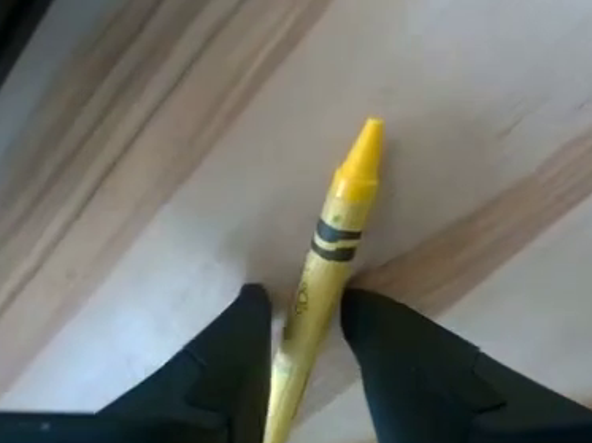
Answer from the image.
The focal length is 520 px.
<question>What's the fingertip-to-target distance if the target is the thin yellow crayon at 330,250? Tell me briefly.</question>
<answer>The separation between the fingertips and the thin yellow crayon at 330,250 measures 0.026 m.</answer>
